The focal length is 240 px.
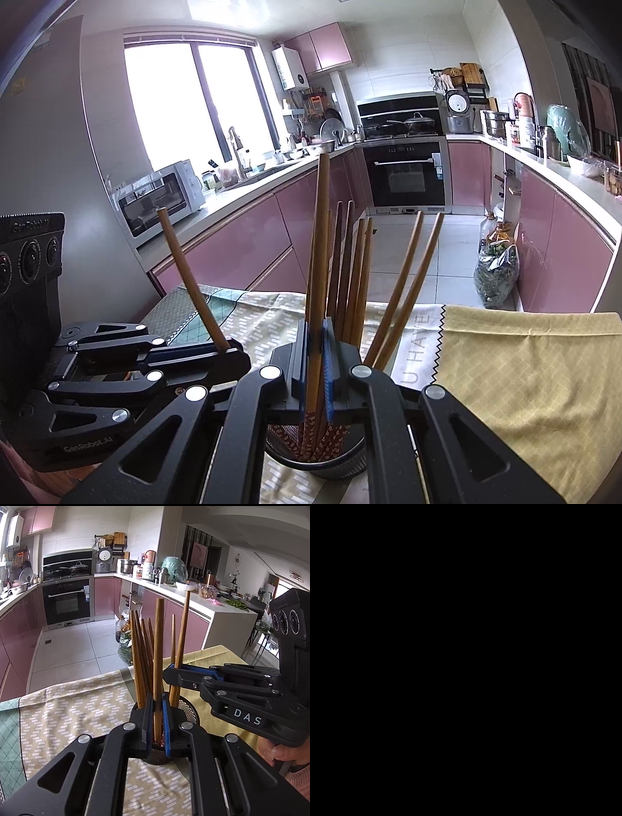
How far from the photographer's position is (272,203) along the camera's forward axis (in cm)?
114.8

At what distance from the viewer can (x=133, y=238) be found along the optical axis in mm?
733

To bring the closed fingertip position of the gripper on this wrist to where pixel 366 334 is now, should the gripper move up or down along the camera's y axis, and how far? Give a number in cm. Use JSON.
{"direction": "down", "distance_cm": 4.8}

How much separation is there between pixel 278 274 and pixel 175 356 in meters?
1.111

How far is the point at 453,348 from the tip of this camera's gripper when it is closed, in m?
0.202

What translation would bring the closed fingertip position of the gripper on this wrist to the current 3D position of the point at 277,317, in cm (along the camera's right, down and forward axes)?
(-5.5, 4.0, 23.7)

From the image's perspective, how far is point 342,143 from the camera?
7.038 feet

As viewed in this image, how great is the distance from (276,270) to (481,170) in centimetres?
198.1

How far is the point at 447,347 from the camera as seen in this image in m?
0.236

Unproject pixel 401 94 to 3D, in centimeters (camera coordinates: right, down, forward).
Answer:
(94.1, -181.8, 187.6)

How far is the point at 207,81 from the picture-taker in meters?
1.341

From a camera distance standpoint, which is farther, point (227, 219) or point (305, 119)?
point (305, 119)

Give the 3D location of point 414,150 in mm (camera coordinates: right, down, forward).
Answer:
(941, -1087, 1847)

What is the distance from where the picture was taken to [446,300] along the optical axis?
1205 millimetres

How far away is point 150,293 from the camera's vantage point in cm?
55.5

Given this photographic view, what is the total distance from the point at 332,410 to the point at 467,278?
61.93 inches

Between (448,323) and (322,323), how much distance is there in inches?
9.03

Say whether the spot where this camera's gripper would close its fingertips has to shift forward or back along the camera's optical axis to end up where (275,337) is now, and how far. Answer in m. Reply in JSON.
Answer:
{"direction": "forward", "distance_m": 0.208}

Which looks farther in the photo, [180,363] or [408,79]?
[408,79]

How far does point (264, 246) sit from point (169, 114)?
120.5cm

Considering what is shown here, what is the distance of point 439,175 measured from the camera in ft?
6.161

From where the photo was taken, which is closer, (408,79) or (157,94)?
(157,94)

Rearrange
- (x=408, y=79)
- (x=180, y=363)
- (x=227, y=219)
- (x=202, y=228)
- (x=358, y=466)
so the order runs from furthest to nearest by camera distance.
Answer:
(x=408, y=79) > (x=227, y=219) > (x=202, y=228) > (x=358, y=466) > (x=180, y=363)

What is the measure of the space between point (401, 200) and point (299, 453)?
242.3cm

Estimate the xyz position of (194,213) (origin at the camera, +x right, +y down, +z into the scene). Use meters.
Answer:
(-0.535, -0.255, 0.979)

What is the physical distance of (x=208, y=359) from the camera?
10.0 centimetres

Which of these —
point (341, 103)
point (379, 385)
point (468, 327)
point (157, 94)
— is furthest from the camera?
point (341, 103)
